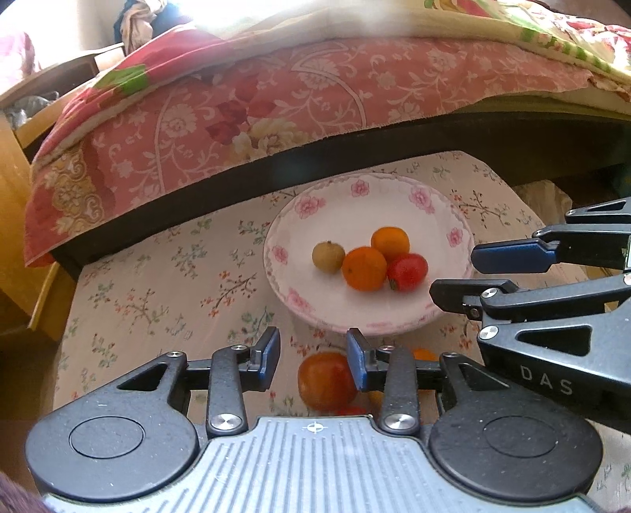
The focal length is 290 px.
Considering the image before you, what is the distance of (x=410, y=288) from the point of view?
22.7 centimetres

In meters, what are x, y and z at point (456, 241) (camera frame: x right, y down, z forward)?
(0.126, -0.022, 0.242)

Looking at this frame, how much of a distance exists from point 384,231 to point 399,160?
16.5 centimetres

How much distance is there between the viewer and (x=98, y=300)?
29.2 cm

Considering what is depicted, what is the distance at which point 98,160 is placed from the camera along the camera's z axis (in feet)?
0.90

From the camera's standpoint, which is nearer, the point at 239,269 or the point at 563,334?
the point at 563,334

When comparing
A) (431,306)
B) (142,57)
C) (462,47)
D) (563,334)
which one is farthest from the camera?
(462,47)

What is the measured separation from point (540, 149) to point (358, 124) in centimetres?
38.2

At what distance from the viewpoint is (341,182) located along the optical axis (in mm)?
305

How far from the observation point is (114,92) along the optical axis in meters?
0.22

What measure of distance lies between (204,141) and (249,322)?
0.673 feet

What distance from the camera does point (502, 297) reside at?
0.326ft

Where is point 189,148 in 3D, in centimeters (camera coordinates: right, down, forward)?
(-14.2, -13.4, 29.5)

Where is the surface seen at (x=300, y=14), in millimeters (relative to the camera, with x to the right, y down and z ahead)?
(-16, -279, 238)

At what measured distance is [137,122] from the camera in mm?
266

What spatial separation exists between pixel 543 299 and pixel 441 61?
348 millimetres

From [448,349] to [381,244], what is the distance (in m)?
0.10

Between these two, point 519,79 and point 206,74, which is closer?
point 206,74

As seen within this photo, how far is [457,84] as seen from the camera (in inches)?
11.67

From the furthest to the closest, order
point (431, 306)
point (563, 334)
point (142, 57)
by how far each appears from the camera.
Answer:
point (142, 57), point (431, 306), point (563, 334)

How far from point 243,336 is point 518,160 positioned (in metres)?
0.51

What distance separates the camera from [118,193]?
0.30 metres

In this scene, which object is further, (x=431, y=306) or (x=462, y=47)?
(x=462, y=47)
